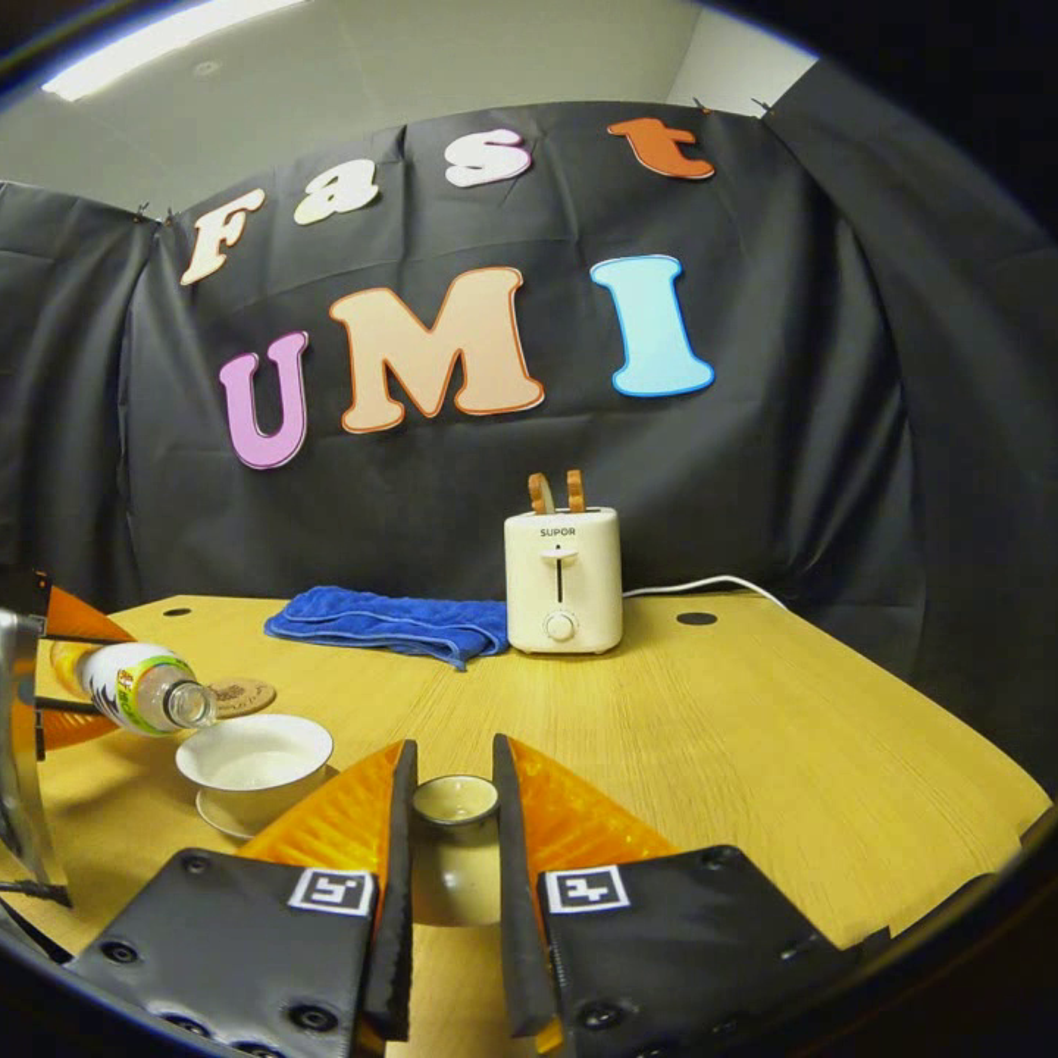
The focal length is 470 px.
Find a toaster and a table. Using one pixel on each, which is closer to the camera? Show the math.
Toaster: at (562, 582), depth ≈ 48.6 cm
Table: at (764, 735), depth ≈ 26.3 cm
Comparison: 26.3 < 48.6
Closer: table
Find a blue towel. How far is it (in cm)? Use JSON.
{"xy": [390, 623], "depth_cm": 59.2}
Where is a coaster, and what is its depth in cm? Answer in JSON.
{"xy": [243, 695], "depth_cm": 41.4}
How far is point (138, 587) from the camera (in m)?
1.139
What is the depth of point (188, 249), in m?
1.077
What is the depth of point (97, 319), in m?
0.988
